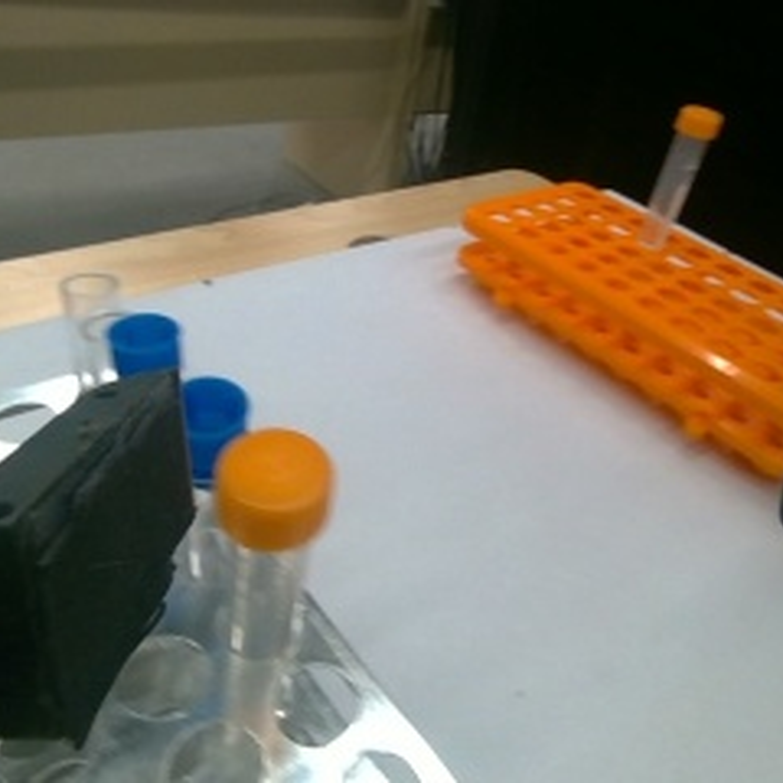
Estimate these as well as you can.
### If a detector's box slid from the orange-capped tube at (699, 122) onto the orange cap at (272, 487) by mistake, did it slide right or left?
Left

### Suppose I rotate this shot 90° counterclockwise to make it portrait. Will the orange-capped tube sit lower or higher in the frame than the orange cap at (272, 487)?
Higher

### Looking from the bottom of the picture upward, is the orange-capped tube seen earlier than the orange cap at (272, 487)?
No

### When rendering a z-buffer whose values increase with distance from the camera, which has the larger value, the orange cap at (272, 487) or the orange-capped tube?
The orange-capped tube

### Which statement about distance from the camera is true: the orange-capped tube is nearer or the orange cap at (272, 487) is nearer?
The orange cap is nearer

